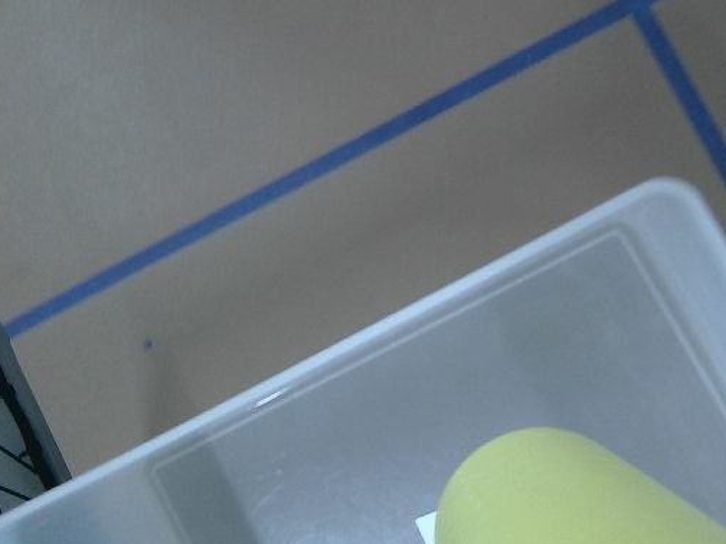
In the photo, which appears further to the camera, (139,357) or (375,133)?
(139,357)

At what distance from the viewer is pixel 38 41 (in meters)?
0.389

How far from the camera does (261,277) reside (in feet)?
1.194

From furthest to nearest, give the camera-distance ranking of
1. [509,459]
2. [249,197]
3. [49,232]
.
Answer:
[49,232]
[249,197]
[509,459]

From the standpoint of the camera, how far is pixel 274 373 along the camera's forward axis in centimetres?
36.5

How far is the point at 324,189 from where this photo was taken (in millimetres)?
353

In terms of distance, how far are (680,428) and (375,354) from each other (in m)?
0.153

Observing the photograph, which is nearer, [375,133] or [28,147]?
[375,133]

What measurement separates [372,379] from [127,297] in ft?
0.481

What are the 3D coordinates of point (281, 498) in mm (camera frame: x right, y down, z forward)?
(-43, 122, 366)

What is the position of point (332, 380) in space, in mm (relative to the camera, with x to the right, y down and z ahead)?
(-16, 57, 356)

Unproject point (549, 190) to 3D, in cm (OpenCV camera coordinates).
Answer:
(9.2, -4.0, 32.6)

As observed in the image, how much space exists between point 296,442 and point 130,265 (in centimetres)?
13.5

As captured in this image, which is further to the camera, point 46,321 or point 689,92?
point 46,321

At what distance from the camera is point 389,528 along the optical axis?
1.155 feet

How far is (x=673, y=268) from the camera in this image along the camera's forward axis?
31.2 cm

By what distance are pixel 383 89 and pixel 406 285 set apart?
102 mm

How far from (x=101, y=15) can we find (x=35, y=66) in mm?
50

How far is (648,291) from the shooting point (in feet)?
1.037

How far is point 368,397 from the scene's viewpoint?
35.2 cm

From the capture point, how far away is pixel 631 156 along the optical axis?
316mm

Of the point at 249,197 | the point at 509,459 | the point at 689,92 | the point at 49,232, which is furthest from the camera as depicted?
the point at 49,232

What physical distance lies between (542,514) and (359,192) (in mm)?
234
